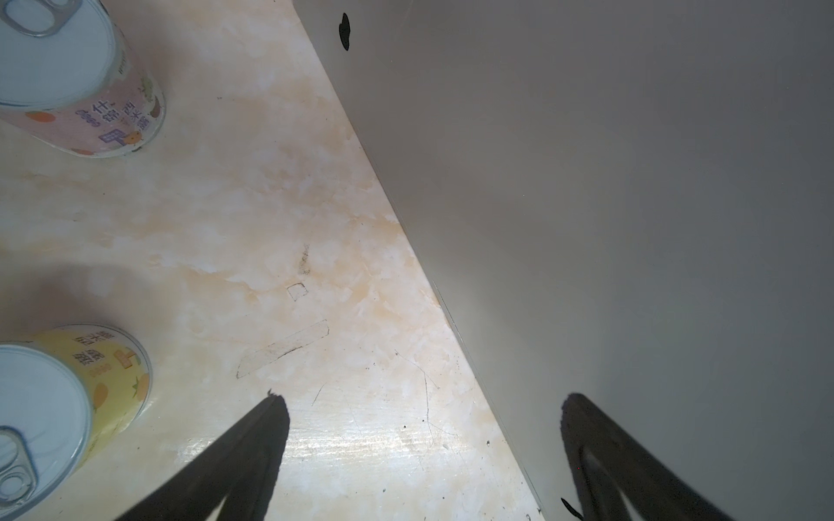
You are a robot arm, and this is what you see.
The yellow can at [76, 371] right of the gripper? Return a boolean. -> false
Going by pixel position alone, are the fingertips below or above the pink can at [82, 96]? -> below
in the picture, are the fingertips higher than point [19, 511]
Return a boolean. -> true
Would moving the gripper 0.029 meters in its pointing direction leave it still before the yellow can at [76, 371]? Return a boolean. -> true
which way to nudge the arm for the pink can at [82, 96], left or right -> left
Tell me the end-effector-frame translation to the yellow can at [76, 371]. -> 6.4 inches to the left / 0.9 inches down / 1.5 inches forward
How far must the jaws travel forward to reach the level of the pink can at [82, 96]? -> about 4.1 inches
